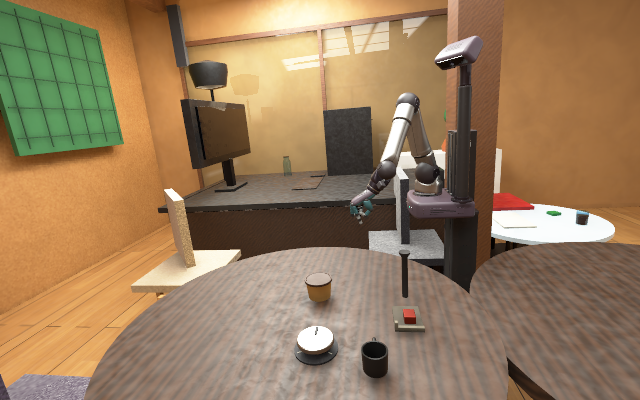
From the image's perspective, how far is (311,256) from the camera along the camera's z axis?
62.16 inches

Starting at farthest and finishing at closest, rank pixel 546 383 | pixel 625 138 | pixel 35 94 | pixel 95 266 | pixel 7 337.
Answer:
pixel 625 138 > pixel 95 266 > pixel 35 94 > pixel 7 337 > pixel 546 383

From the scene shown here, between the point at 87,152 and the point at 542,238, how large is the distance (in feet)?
14.68

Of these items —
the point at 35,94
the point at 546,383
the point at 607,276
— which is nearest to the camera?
the point at 546,383

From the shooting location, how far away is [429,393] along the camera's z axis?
75.8cm

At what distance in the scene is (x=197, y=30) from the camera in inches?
167.00

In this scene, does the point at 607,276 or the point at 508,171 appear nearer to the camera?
the point at 607,276

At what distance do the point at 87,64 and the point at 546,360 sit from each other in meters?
4.54

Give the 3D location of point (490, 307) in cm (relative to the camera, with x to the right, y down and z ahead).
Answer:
(57.3, 36.1, 106.3)

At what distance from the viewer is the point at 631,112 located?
3797mm

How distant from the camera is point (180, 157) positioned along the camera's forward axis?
15.544 ft

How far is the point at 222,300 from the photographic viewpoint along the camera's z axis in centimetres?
124.3

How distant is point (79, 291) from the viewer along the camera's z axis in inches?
118.60

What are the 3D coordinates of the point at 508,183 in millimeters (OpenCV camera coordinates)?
(2501, -219, 4193)

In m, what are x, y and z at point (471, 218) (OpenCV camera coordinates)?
(0.712, 0.087, 1.486)

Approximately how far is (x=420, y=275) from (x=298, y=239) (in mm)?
1596

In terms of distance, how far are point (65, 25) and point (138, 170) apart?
71.15 inches

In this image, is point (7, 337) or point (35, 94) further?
point (35, 94)

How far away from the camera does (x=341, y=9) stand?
3.94m

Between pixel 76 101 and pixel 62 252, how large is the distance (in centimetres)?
158.4

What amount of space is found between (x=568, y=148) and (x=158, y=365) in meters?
4.87

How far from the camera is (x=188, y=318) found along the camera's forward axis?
1142mm
